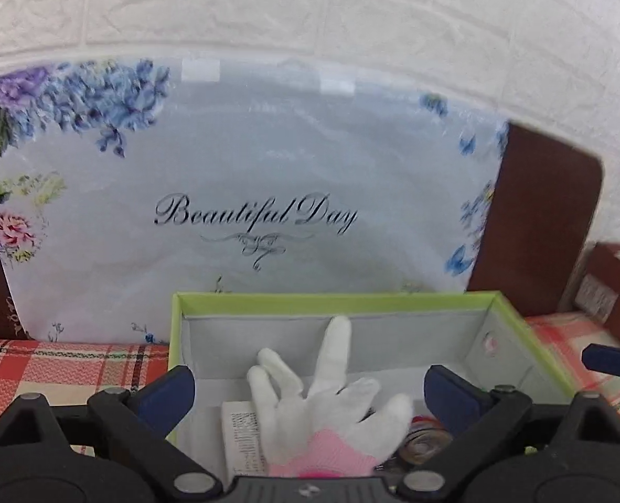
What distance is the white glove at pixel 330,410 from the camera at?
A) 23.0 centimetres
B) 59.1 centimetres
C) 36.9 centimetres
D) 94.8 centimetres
A
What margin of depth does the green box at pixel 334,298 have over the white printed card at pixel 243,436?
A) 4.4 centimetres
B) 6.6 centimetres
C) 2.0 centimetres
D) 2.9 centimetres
A
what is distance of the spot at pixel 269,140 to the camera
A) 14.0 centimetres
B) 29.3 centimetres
B
